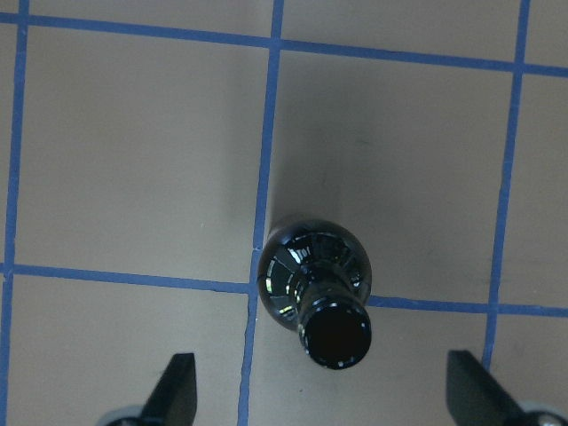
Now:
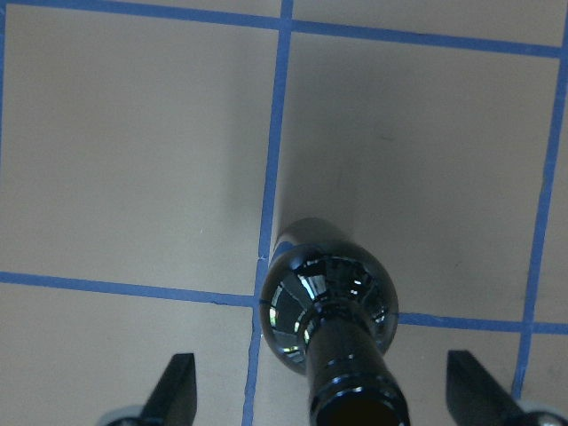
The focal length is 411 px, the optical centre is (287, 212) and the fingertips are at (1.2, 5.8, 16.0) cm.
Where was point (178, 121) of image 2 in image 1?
[181, 128]
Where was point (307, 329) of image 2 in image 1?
[297, 290]
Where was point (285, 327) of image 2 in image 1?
[279, 290]
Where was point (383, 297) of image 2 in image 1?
[360, 268]
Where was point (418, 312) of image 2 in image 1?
[396, 296]
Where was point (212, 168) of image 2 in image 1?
[211, 169]
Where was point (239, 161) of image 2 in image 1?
[235, 163]
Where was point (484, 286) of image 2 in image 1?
[453, 272]
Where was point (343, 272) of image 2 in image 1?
[326, 245]
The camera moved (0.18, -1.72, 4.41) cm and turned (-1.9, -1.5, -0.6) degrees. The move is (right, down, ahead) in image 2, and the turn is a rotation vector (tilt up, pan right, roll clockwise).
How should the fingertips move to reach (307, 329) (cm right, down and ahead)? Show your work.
In image 1: (297, 290)
Lens distortion: small
Without the rotation = (297, 290) rotated by (1.9, 1.5, 0.6) degrees = (307, 276)
Parallax in y = 276 - 329 = -53 px
Pixels from centre = 276 - 212 = 64 px
Depth = (focal length * move down - pixels from centre * move ahead) / parallax = (411 * (-1.72) - 64 * 4.41) / (-53) = (-706.92 - 282.24) / (-53) = -989.16 / (-53) = 18.7 cm
Right of the camera = (x - centre x) * depth / focal length = (307 - 287) * 18.7 / 411 = 0.9 cm
Down from the camera = (y - centre y) * depth / focal length = (329 - 212) * 18.7 / 411 = 5.3 cm
Offset = (right, down, depth) - fingertips = (0.9, 5.3, 18.7) - (1.2, 5.8, 16.0) = (-0.3, -0.5, 2.7) cm
Is that point where the fingertips would close? no
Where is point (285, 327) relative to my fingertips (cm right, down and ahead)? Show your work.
In image 1: (279, 290)
Lens distortion: small
Without the rotation = (279, 290) rotated by (1.9, 1.5, 0.6) degrees = (289, 276)
Parallax in y = 276 - 327 = -51 px
Pixels from centre = 276 - 212 = 64 px
Depth = (focal length * move down - pixels from centre * move ahead) / parallax = (411 * (-1.72) - 64 * 4.41) / (-51) = (-706.92 - 282.24) / (-51) = -989.16 / (-51) = 19.4 cm
Right of the camera = (x - centre x) * depth / focal length = (285 - 287) * 19.4 / 411 = -0.1 cm
Down from the camera = (y - centre y) * depth / focal length = (327 - 212) * 19.4 / 411 = 5.4 cm
Offset = (right, down, depth) - fingertips = (-0.1, 5.4, 19.4) - (1.2, 5.8, 16.0) = (-1.3, -0.4, 3.4) cm
Is that point where the fingertips would close? no
